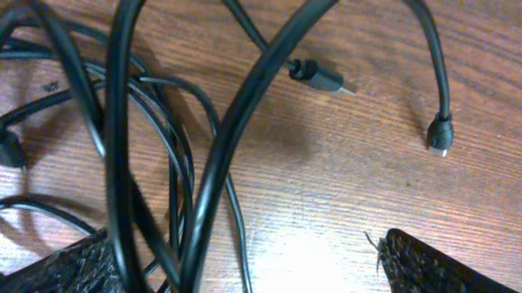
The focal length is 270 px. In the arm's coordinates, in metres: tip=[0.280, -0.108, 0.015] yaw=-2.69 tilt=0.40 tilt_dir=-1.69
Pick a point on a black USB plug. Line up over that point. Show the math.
Black USB plug: pixel (321, 78)
Going straight down, the gripper lands at: (246, 213)
Offset right in the image ≈ 0.030 m
Offset up in the image ≈ 0.060 m
Image right, in the arm's axes = (cos(yaw), sin(yaw)) = (cos(-2.69), sin(-2.69)) = (-0.900, -0.436)
Image up, in the arm's axes = (-sin(yaw), cos(yaw)) = (0.436, -0.900)
Move = offset right * image right + offset up * image up = 0.030 * (-0.900, -0.436) + 0.060 * (0.436, -0.900) = (-0.001, -0.067) m
New position = tip + move = (0.280, -0.108) + (-0.001, -0.067) = (0.279, -0.175) m
Distance to move = sqrt((-0.001)^2 + (-0.067)^2) = 0.067 m
Lined up to begin with (within 0.02 m)? 0.067 >= 0.02, so no
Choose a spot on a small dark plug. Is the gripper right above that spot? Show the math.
Small dark plug: pixel (441, 127)
Going straight down, the gripper lands at: (246, 213)
Offset right in the image ≈ 0.096 m
Offset up in the image ≈ 0.039 m
Image right, in the arm's axes = (cos(yaw), sin(yaw)) = (cos(-2.69), sin(-2.69)) = (-0.900, -0.436)
Image up, in the arm's axes = (-sin(yaw), cos(yaw)) = (0.436, -0.900)
Move = offset right * image right + offset up * image up = 0.096 * (-0.900, -0.436) + 0.039 * (0.436, -0.900) = (-0.069, -0.077) m
New position = tip + move = (0.280, -0.108) + (-0.069, -0.077) = (0.211, -0.185) m
Distance to move = sqrt((-0.069)^2 + (-0.077)^2) = 0.103 m
Lined up (within 0.02 m)? 0.103 >= 0.02, so no
